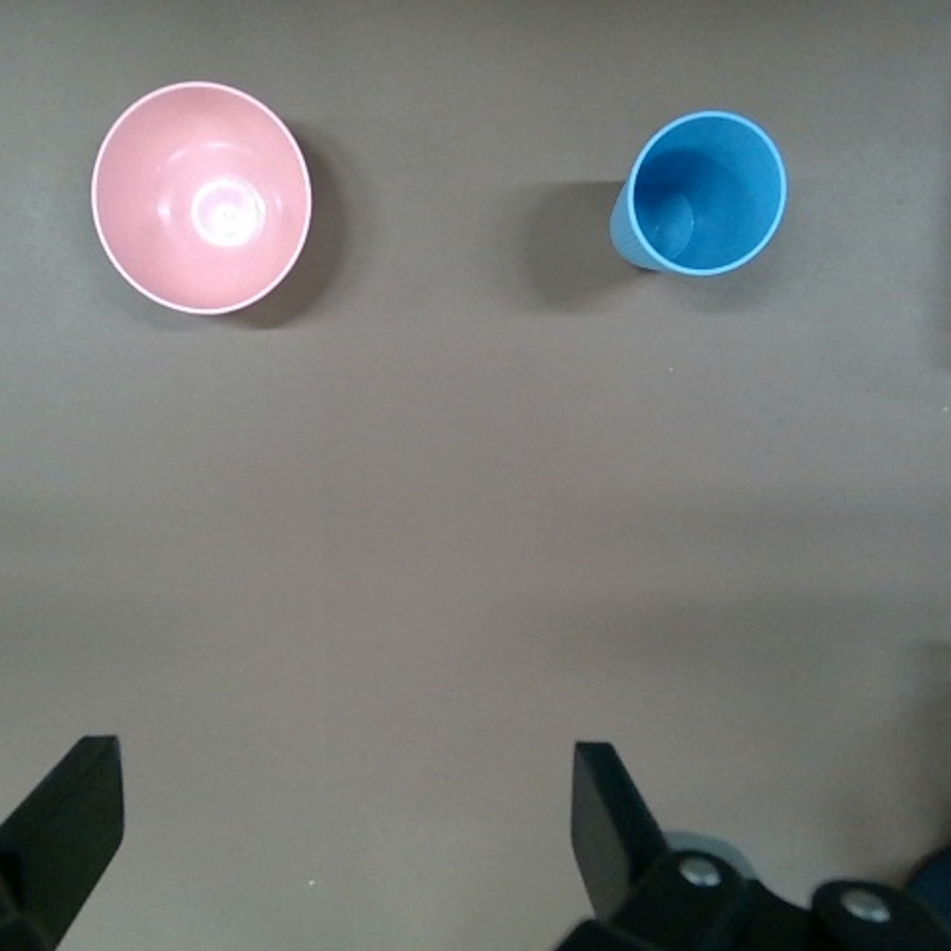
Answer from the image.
Along where the gripper points, the separation between its tips and the pink bowl located at 199,177 is 36.6 cm.
Along where the gripper points, the separation between its tips and the blue cup located at 702,203 is 34.2 cm.
Compared with the jaws, the blue cup located at 702,203 is off to the right.
The lateral offset of the pink bowl located at 199,177 from the gripper fingertips is 12.1 cm to the left.
To point right at the pink bowl located at 199,177, the image-frame shift for the gripper is up.
